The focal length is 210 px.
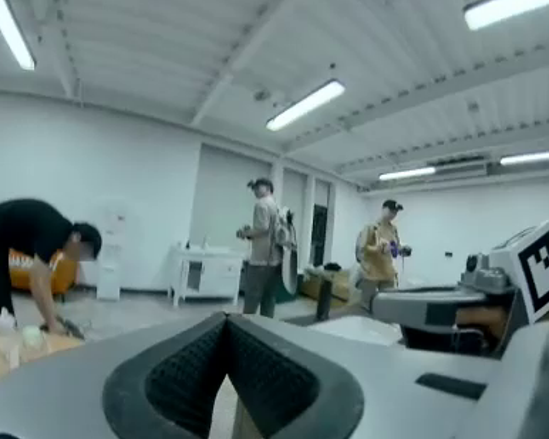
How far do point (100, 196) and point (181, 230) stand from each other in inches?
51.31

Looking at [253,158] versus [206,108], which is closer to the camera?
[206,108]

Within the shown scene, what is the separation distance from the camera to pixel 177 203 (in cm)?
302.1

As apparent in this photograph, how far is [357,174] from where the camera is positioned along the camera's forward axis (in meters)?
4.870

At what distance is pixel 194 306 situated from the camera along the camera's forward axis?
8.897 ft

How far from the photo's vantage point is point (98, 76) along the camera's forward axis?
1847mm

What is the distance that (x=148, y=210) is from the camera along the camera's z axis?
2749 millimetres

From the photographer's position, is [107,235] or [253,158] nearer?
[107,235]

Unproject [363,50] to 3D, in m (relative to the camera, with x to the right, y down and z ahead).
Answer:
(0.936, -1.589, 1.753)

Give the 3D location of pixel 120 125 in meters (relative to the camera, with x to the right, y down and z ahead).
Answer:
(-2.205, -1.410, 2.460)

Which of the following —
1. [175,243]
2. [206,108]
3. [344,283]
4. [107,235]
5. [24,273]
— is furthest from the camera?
[344,283]

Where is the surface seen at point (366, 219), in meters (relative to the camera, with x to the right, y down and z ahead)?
(2.516, 0.008, 5.934)

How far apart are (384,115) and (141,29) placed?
2945mm

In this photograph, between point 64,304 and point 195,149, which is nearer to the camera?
point 64,304

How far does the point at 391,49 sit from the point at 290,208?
3318 millimetres

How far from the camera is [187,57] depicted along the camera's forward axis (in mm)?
1845

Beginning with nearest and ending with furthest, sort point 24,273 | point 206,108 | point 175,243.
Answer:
point 24,273 < point 206,108 < point 175,243

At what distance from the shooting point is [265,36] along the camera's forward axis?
1459 mm

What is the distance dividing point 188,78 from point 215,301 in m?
3.159

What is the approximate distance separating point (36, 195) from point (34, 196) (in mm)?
29

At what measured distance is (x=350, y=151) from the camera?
13.756ft

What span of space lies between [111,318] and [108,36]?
118.28 inches

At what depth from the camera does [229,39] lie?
165.2 centimetres
